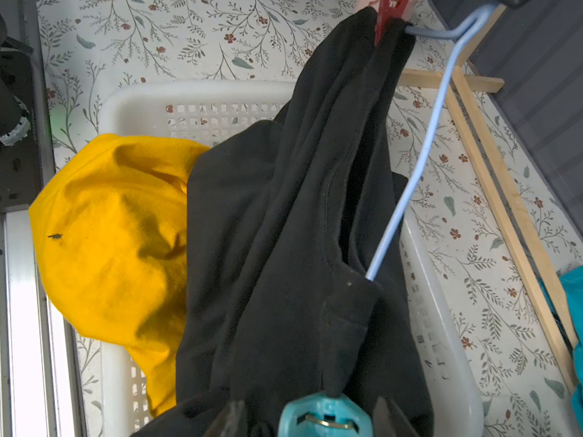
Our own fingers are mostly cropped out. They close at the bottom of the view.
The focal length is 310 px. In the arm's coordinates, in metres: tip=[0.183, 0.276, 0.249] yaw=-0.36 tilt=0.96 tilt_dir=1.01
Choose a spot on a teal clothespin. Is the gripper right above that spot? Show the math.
Teal clothespin: at (323, 422)
Spot straight below the gripper: (295, 416)
Gap right in the picture ≈ 0.011 m
Gap up in the picture ≈ -0.002 m
Picture right, in the arm's axes = (cos(yaw), sin(yaw)) = (cos(-0.36), sin(-0.36)) = (0.936, -0.352)
Picture up, in the arm's axes = (-sin(yaw), cos(yaw)) = (0.352, 0.936)
Move = gap right × picture right + gap up × picture up = 0.011 × (0.936, -0.352) + (-0.002) × (0.352, 0.936) = (0.010, -0.006) m
Goal = tip + move = (0.183, 0.276) + (0.010, -0.006) = (0.193, 0.270) m
Distance to move = √(0.010² + (-0.006)²) = 0.012 m
Lined up (within 0.02 m)? 0.012 < 0.02, so yes
